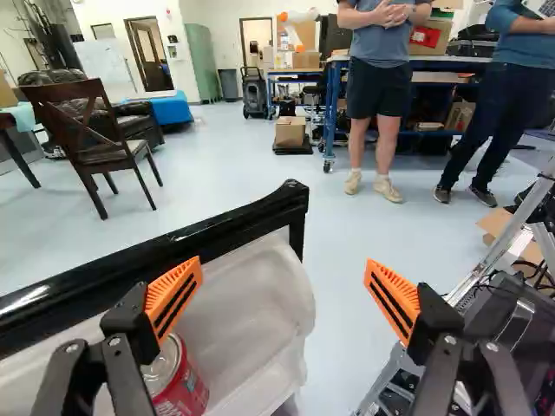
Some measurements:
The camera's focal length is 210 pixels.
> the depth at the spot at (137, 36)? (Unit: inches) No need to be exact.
about 180 inches
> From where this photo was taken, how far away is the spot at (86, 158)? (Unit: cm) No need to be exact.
about 138 centimeters
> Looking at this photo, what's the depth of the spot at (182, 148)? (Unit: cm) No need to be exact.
about 284 centimeters
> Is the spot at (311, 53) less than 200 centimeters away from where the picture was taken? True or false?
false
